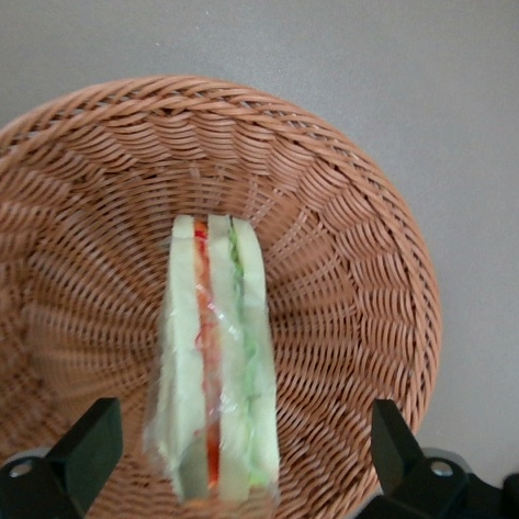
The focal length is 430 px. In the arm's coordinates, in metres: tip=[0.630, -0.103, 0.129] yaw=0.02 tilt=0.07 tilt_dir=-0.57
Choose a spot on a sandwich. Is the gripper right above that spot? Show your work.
Sandwich: pixel (215, 356)
Spot straight below the gripper: (250, 367)
Gap right in the picture ≈ -0.016 m
Gap up in the picture ≈ 0.006 m
Picture right, in the arm's axes = (cos(yaw), sin(yaw)) = (cos(0.02), sin(0.02)) = (1.000, 0.020)
Picture up, in the arm's axes = (-sin(yaw), cos(yaw)) = (-0.020, 1.000)
Move = gap right * picture right + gap up * picture up = -0.016 * (1.000, 0.020) + 0.006 * (-0.020, 1.000) = (-0.016, 0.006) m
Goal = tip + move = (0.630, -0.103) + (-0.016, 0.006) = (0.614, -0.097) m
Distance to move = sqrt((-0.016)^2 + 0.006^2) = 0.017 m
Lined up (within 0.02 m)? 0.017 < 0.02, so yes
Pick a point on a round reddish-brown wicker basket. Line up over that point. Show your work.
Round reddish-brown wicker basket: pixel (357, 229)
Spot straight below the gripper: (250, 367)
Gap right in the picture ≈ 0.063 m
Gap up in the picture ≈ 0.057 m
Picture right, in the arm's axes = (cos(yaw), sin(yaw)) = (cos(0.02), sin(0.02)) = (1.000, 0.020)
Picture up, in the arm's axes = (-sin(yaw), cos(yaw)) = (-0.020, 1.000)
Move = gap right * picture right + gap up * picture up = 0.063 * (1.000, 0.020) + 0.057 * (-0.020, 1.000) = (0.062, 0.058) m
Goal = tip + move = (0.630, -0.103) + (0.062, 0.058) = (0.692, -0.045) m
Distance to move = sqrt(0.062^2 + 0.058^2) = 0.085 m
Lined up before moving (within 0.02 m)? 0.085 >= 0.02, so no
